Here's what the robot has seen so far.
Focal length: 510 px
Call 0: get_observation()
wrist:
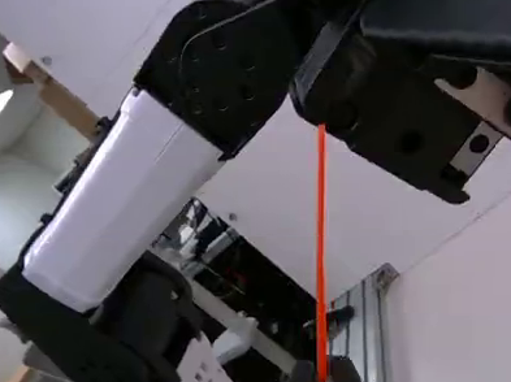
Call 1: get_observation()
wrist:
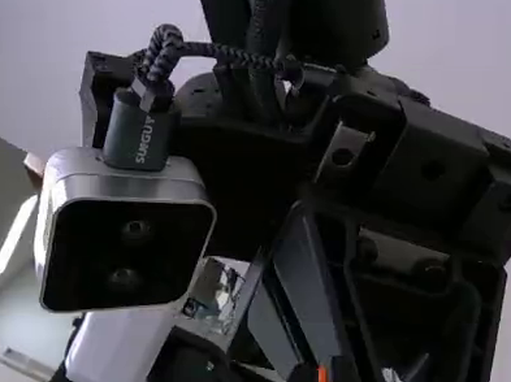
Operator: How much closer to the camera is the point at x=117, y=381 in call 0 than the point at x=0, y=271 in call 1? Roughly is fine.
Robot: 423 cm
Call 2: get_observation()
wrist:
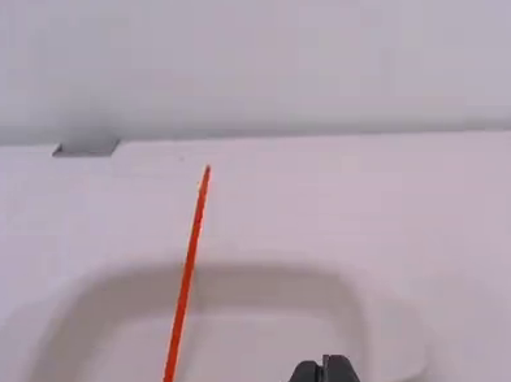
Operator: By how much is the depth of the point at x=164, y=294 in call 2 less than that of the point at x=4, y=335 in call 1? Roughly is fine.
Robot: 431 cm
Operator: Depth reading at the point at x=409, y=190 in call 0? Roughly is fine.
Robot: 84 cm
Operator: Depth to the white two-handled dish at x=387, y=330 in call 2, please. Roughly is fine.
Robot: 28 cm
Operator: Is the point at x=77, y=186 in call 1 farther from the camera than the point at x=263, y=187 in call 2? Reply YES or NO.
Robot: NO
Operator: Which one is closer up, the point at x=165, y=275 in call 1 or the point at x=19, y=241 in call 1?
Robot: the point at x=165, y=275 in call 1
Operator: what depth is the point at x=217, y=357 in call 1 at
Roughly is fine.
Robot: 45 cm
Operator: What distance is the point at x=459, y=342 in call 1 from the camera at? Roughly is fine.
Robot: 13 cm
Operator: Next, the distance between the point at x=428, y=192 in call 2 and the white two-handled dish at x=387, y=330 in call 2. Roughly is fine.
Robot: 21 cm
